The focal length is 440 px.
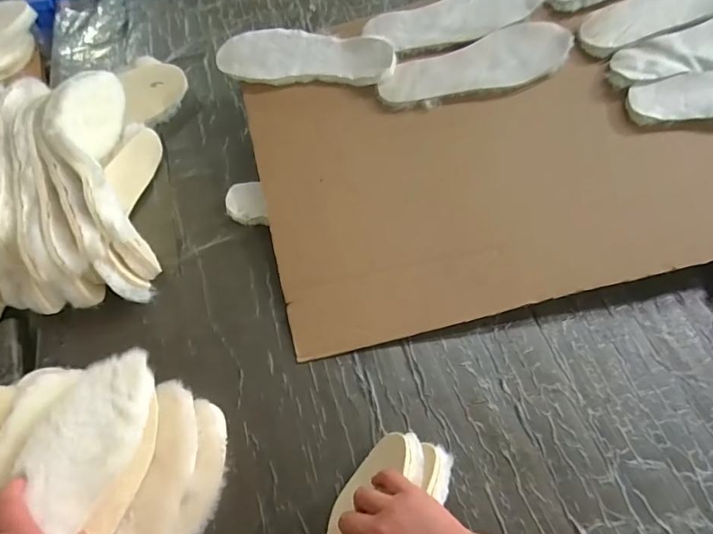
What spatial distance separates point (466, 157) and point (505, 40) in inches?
7.57

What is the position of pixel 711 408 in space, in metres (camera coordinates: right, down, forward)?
(0.427, 0.170, 0.535)

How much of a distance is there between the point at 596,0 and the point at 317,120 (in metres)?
0.436

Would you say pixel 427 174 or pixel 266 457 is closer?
pixel 266 457

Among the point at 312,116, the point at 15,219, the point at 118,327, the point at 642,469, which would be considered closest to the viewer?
the point at 15,219

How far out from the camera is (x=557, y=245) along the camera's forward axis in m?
0.564

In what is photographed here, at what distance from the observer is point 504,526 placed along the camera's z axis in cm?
47.4

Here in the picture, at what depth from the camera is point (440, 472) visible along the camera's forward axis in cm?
43.6

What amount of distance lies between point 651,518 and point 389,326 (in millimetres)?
351

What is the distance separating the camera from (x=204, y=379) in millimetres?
539

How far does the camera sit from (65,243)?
18.05 inches

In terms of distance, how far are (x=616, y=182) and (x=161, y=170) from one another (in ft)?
2.163

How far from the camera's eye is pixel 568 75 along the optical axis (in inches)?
23.91

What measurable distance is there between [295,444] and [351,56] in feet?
1.775

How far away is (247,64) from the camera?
0.653 m

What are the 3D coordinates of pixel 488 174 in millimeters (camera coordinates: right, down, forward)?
(178, -125, 591)

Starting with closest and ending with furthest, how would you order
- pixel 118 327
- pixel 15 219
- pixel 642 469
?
pixel 15 219, pixel 642 469, pixel 118 327

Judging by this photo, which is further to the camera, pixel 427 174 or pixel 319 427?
pixel 427 174

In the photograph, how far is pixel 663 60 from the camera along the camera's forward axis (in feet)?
1.922

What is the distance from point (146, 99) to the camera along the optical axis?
720 mm

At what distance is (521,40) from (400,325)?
0.443m

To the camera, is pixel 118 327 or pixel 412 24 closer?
pixel 118 327

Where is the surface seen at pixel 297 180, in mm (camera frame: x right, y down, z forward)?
(-84, -123, 615)
